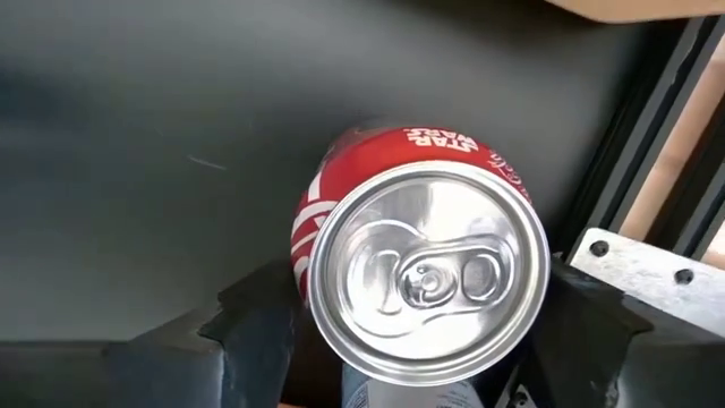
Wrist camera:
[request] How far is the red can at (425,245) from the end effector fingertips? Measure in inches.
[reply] 1.2 in
